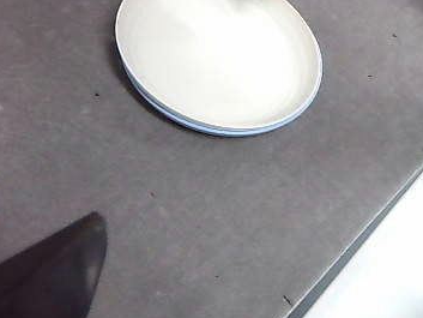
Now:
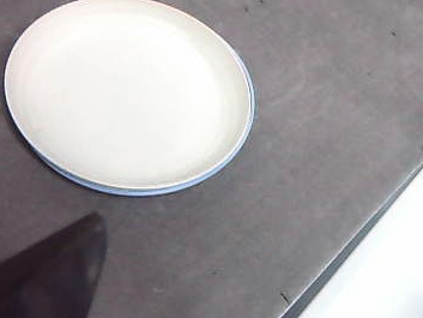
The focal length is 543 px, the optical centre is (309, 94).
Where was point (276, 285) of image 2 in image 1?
[278, 287]
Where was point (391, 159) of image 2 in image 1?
[392, 160]
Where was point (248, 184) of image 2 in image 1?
[250, 186]
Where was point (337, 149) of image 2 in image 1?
[338, 151]
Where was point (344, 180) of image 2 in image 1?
[346, 182]
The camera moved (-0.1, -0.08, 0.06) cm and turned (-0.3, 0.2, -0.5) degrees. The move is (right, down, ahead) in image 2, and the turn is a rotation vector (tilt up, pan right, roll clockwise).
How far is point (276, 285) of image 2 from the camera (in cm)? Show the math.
In image 1: (278, 287)
Lens distortion: small
Without the rotation = (278, 287) rotated by (0.3, -0.2, 0.5) degrees = (274, 284)
Disparity in x = 274 - 276 = -2 px, too small to triangulate
Depth by eye: about 44.2 cm
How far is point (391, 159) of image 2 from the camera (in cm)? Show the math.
In image 1: (392, 160)
Lens distortion: small
Without the rotation = (392, 160) rotated by (0.3, -0.2, 0.5) degrees = (389, 158)
Disparity in x = 389 - 391 = -2 px, too small to triangulate
Depth by eye: about 55.3 cm
